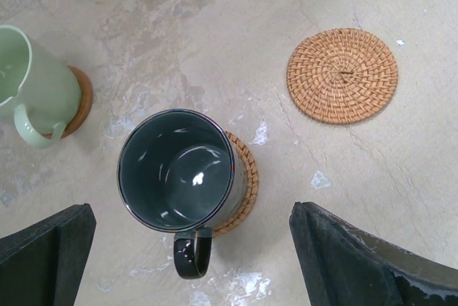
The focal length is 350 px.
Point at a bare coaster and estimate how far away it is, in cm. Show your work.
Position in the image: (342, 68)
Endpoints: (287, 76), (398, 76)
Apparent size = 398 - 287 = 111 px
True size ~ 9.9 cm
Depth = focal length * true size / apparent size = 350 * 9.9 / 111 = 31.2 cm
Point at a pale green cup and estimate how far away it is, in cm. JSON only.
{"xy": [39, 94], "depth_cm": 32.4}
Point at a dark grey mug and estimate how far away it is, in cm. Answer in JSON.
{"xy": [181, 180], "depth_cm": 33.2}
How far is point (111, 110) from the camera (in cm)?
38.4
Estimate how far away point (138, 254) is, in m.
0.340
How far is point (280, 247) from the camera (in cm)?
30.9
